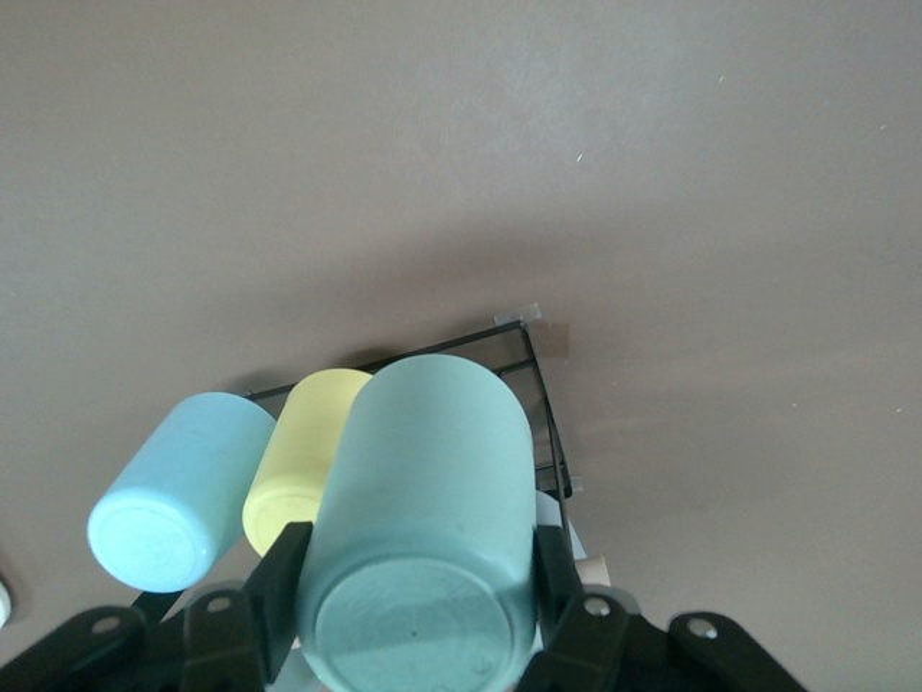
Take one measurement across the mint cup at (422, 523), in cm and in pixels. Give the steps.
Actual size ≈ 5.7 cm
Opposite edges: (314, 523), (536, 523)
Size in the image = 536 − 314 = 222 px
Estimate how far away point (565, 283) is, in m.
0.357
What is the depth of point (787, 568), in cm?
41.2
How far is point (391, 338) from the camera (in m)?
0.375
